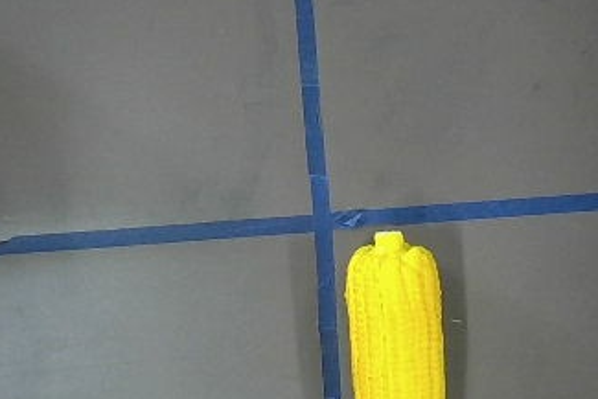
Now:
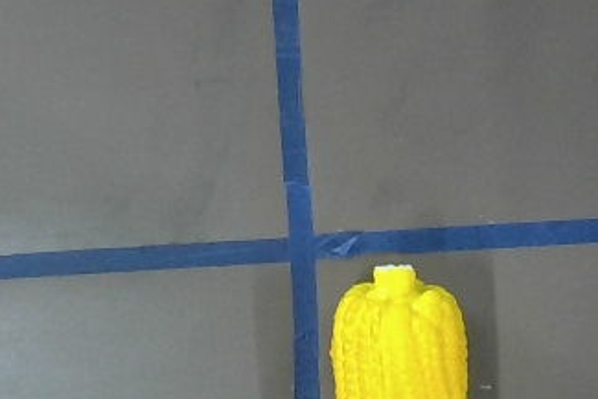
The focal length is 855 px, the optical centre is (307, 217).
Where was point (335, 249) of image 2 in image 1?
[346, 222]
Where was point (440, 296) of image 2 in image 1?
[421, 252]
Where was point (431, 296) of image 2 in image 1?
[415, 252]
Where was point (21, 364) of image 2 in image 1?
[122, 309]
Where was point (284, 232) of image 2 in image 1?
[309, 211]
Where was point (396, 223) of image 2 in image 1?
[390, 203]
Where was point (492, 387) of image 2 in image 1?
[461, 320]
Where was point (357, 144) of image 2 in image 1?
[361, 147]
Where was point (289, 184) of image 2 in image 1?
[313, 176]
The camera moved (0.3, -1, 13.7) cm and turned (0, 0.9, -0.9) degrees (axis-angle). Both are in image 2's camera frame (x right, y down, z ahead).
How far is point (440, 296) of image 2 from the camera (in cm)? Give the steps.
Same point in image 1: (421, 252)
Lens distortion: small
Corrected for the turn = (421, 252) rotated by (0, -0.9, 0.9) degrees = (407, 254)
Parallax in y = 254 - 296 = -42 px
Pixels from centre = 254 - 217 = 37 px
Depth = (focal length × move down - pixels from centre × move ahead) / parallax = (855 × (-1) - 37 × 13.7) / (-42) = (-855 - 506.9) / (-42) = -1361.9 / (-42) = 32.4 cm
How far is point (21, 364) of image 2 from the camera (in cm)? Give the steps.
Same point in image 1: (122, 309)
Lens distortion: small
Corrected for the turn = (122, 309) rotated by (0, -0.9, 0.9) degrees = (106, 306)
Parallax in x = 106 - 21 = 85 px
Pixels from centre = 106 - 307 = -201 px
Depth = (focal length × move right - pixels from centre × move ahead) / parallax = (855 × 0.3 - (-201) × 13.7) / 85 = (256.5 - (-2753.7)) / 85 = 3010.2 / 85 = 35.4 cm
